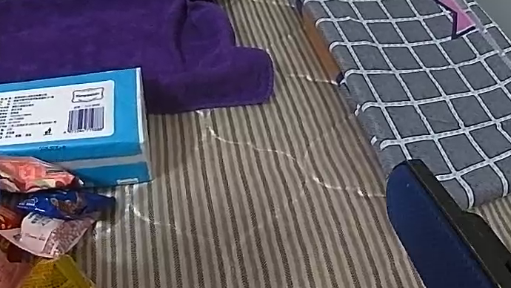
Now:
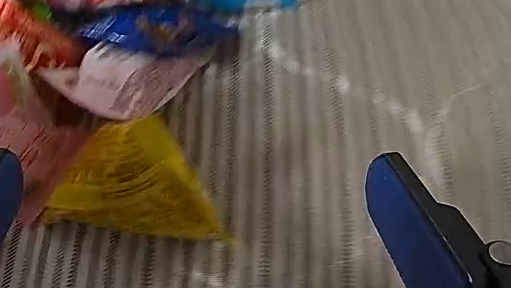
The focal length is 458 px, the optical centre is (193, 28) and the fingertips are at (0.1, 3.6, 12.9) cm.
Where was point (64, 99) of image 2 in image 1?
[13, 246]
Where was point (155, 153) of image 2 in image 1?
[69, 273]
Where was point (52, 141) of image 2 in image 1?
[9, 270]
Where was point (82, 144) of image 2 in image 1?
[27, 272]
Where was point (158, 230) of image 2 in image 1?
out of view
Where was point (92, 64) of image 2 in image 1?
[28, 226]
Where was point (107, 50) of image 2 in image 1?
[35, 217]
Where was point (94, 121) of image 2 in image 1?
[31, 258]
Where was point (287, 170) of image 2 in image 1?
[146, 280]
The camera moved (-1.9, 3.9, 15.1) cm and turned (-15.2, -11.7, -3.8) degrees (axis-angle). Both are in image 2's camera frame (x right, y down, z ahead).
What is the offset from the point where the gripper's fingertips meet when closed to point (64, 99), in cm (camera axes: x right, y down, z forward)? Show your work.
In image 1: (13, 246)
Lens distortion: too large to triangulate
Estimated depth ≈ 19.9 cm
Right of the camera ≈ -5.8 cm
Down from the camera ≈ 3.2 cm
Offset = (right, down, depth) - fingertips = (-5.8, 3.2, 19.9) - (0.1, 3.6, 12.9) = (-5.9, -0.4, 7.0) cm
Is that point where the fingertips would close? no
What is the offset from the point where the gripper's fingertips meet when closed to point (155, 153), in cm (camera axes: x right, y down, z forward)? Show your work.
In image 1: (69, 273)
Lens distortion: too large to triangulate
Estimated depth ≈ 14.2 cm
Right of the camera = (x - centre x) · depth / focal length = (155 - 193) · 14.2 / 458 = -1.2 cm
Down from the camera = (y - centre y) · depth / focal length = (153 - 28) · 14.2 / 458 = 3.9 cm
Offset = (right, down, depth) - fingertips = (-1.2, 3.9, 14.2) - (0.1, 3.6, 12.9) = (-1.3, 0.3, 1.3) cm
Is that point where the fingertips would close? maybe
